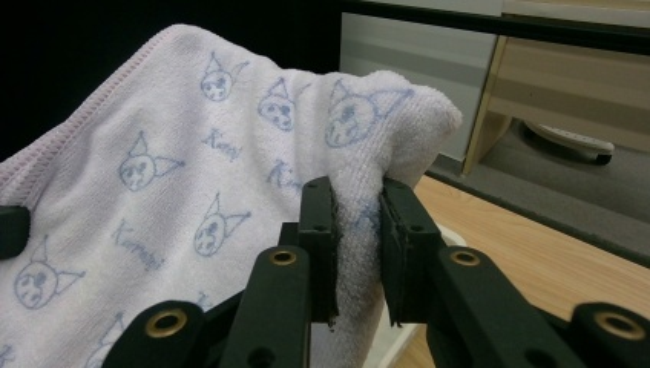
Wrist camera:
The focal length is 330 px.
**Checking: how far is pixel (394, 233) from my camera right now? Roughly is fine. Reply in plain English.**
It's roughly 0.08 m from the lens.

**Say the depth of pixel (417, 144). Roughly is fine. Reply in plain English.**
Approximately 0.10 m.

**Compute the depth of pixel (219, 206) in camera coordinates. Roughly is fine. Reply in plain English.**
I'd estimate 0.13 m.

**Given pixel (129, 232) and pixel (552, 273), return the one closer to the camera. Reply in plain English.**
Pixel (129, 232) is in front.

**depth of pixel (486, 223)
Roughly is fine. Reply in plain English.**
It's about 0.43 m away.

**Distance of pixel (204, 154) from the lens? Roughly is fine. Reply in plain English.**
0.14 m or so.

